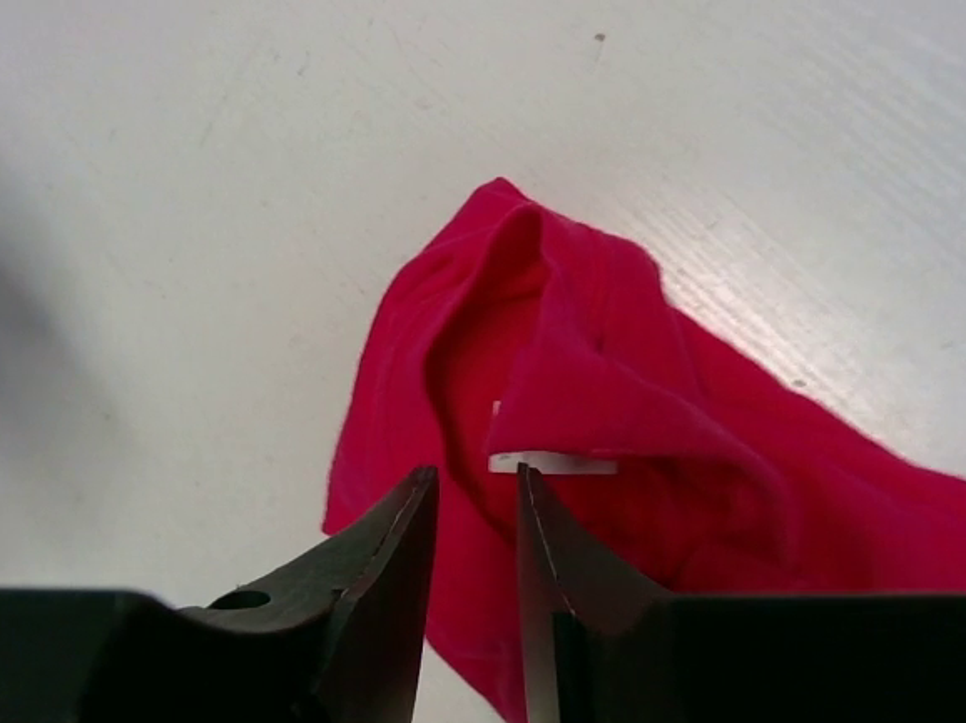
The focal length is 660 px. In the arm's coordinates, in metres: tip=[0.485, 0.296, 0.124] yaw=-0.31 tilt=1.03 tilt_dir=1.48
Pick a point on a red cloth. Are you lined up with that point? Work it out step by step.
Red cloth: at (746, 491)
Where the gripper would land, going straight down: (580, 482)
Error right in the picture ≈ 0.058 m
Error up in the picture ≈ -0.002 m
Picture right, in the arm's axes = (cos(yaw), sin(yaw)) = (cos(-0.31), sin(-0.31)) = (0.952, -0.305)
Picture up, in the arm's axes = (-sin(yaw), cos(yaw)) = (0.305, 0.952)
Move = error right × picture right + error up × picture up = 0.058 × (0.952, -0.305) + (-0.002) × (0.305, 0.952) = (0.055, -0.020) m
Goal = tip + move = (0.485, 0.296) + (0.055, -0.020) = (0.540, 0.276) m
Length of the move = √(0.055² + (-0.020)²) = 0.059 m
Lined up (within 0.02 m)? 0.059 ≥ 0.02, so no
